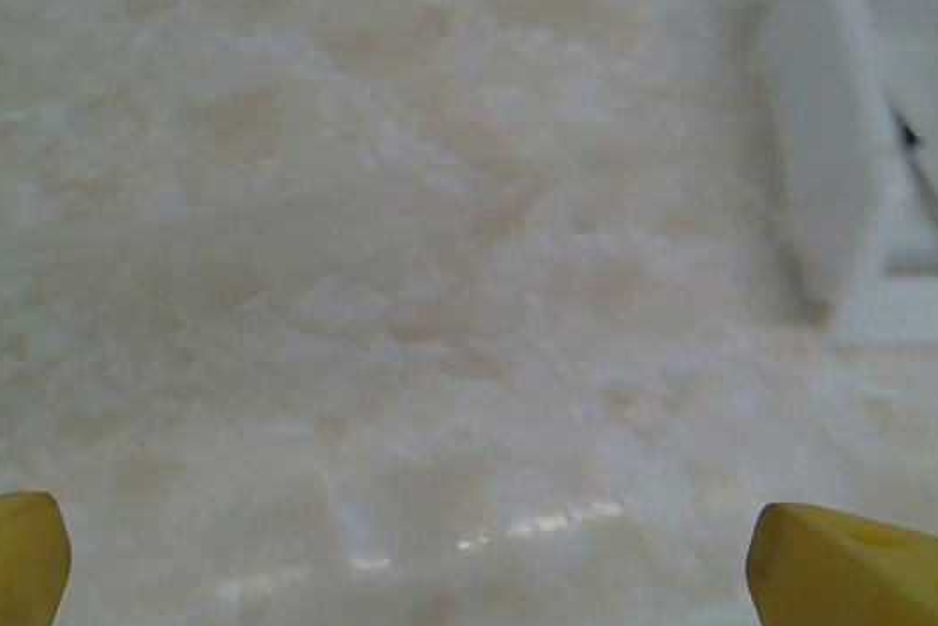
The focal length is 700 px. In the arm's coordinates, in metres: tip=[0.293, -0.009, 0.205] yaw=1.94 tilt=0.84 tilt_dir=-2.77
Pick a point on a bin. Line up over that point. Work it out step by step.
Bin: pixel (831, 119)
Where the gripper would land: (406, 552)
Offset right in the picture ~ 0.166 m
Offset up in the picture ~ 0.158 m
Picture right, in the arm's axes = (cos(yaw), sin(yaw)) = (cos(1.94), sin(1.94)) = (-0.361, 0.933)
Picture up, in the arm's axes = (-sin(yaw), cos(yaw)) = (-0.933, -0.361)
Move = offset right * picture right + offset up * picture up = 0.166 * (-0.361, 0.933) + 0.158 * (-0.933, -0.361) = (-0.207, 0.098) m
Goal = tip + move = (0.293, -0.009) + (-0.207, 0.098) = (0.086, 0.089) m
Length of the move = sqrt((-0.207)**2 + 0.098**2) = 0.229 m
Already lined up (within 0.02 m)? 0.229 >= 0.02, so no
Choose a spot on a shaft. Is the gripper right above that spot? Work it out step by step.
Shaft: pixel (937, 198)
Where the gripper would land: (406, 552)
Offset right in the picture ~ 0.246 m
Offset up in the picture ~ 0.153 m
Picture right, in the arm's axes = (cos(yaw), sin(yaw)) = (cos(1.94), sin(1.94)) = (-0.361, 0.933)
Picture up, in the arm's axes = (-sin(yaw), cos(yaw)) = (-0.933, -0.361)
Move = offset right * picture right + offset up * picture up = 0.246 * (-0.361, 0.933) + 0.153 * (-0.933, -0.361) = (-0.232, 0.174) m
Goal = tip + move = (0.293, -0.009) + (-0.232, 0.174) = (0.061, 0.165) m
Length of the move = sqrt((-0.232)**2 + 0.174**2) = 0.290 m
Lined up (within 0.02 m)? 0.290 >= 0.02, so no
